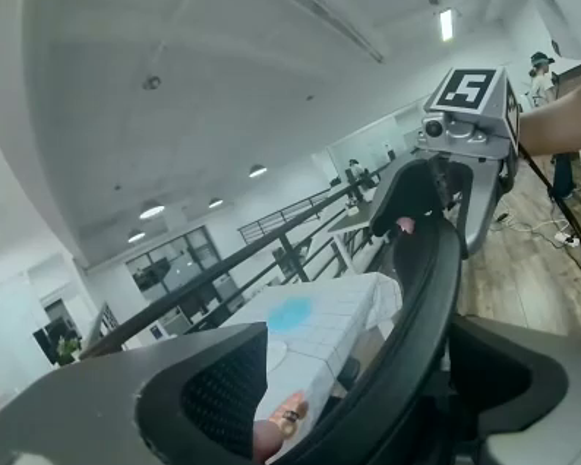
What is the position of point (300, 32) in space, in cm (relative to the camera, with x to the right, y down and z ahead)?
(-2.0, -284.5, 249.8)

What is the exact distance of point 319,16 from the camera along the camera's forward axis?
2.054 m

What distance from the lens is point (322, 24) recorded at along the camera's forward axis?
7.457ft

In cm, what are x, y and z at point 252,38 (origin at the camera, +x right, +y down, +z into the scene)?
(-65.6, -251.9, 238.2)

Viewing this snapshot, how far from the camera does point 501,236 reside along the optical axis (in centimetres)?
146.7

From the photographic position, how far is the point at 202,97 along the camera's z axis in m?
3.208

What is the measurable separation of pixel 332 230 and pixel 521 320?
163.4 centimetres

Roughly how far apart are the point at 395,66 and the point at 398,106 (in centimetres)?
91.2

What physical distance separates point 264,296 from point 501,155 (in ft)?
4.057

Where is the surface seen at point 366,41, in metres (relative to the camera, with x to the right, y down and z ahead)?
(1.123, -3.284, 2.834)

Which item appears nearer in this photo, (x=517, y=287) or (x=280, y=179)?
(x=517, y=287)

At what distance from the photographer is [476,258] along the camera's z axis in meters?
1.470

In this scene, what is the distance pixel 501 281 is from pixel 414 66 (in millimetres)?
4653

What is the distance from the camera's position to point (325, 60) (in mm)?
3376

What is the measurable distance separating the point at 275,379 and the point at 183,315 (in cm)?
759.9

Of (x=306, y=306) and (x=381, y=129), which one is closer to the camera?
(x=306, y=306)

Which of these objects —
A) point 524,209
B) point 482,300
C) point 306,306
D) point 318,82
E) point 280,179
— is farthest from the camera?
point 280,179

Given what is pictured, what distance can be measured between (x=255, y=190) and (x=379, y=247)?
4.314 metres

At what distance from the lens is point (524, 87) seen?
2.153 metres

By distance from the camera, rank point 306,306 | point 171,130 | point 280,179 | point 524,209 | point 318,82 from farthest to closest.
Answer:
point 280,179 → point 318,82 → point 171,130 → point 524,209 → point 306,306

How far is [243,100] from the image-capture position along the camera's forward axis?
376.1 centimetres

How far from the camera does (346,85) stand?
174.58 inches

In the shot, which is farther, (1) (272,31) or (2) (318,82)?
(2) (318,82)
